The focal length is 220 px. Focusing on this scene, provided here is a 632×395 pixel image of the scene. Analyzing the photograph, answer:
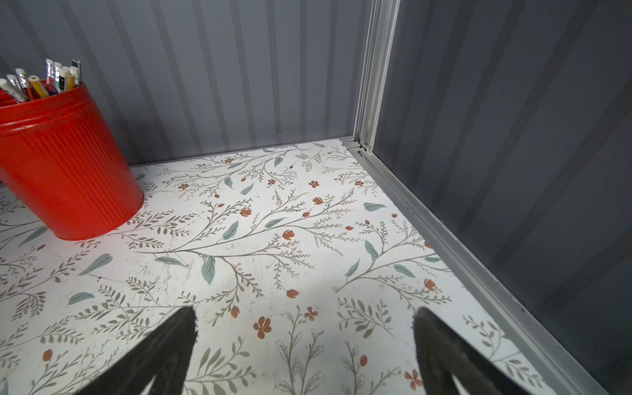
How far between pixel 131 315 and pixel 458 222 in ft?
1.370

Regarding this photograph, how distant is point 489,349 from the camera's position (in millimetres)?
190

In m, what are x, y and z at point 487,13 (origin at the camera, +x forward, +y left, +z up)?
(0.247, -0.205, 0.187)

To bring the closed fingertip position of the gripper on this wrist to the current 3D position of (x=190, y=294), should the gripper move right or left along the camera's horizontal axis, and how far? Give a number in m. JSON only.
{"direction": "left", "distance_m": 0.116}

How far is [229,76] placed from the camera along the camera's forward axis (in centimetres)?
40.5

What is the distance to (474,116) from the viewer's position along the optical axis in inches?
11.06

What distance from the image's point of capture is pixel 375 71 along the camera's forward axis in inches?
17.59

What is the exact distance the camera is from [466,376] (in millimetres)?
66

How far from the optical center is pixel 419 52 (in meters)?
0.350

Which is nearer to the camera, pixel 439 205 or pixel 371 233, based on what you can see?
pixel 371 233

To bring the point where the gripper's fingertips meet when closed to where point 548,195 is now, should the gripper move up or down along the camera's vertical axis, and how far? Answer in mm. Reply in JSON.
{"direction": "up", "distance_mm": 48}

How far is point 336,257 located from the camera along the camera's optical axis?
25.9 centimetres

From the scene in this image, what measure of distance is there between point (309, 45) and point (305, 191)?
26.2 cm

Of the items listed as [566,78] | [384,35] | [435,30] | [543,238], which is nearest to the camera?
[566,78]

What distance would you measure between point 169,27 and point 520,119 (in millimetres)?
484

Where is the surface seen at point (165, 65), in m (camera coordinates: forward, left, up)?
(0.372, 0.233, 0.199)

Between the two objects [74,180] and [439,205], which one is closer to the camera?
[74,180]

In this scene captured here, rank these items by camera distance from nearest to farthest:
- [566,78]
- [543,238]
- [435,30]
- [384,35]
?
[566,78] → [543,238] → [435,30] → [384,35]

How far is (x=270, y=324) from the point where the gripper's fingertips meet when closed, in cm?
13.2

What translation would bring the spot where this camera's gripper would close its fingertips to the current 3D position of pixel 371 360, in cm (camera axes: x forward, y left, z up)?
(8.9, -5.6, -8.0)

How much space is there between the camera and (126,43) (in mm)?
343

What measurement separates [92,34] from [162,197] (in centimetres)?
24.7

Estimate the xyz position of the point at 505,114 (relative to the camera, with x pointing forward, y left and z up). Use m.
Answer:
(0.246, -0.224, 0.082)

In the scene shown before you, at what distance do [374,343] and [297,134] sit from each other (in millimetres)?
406

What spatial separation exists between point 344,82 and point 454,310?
0.418 meters

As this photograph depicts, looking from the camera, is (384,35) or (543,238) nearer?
(543,238)

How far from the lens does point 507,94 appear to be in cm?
24.2
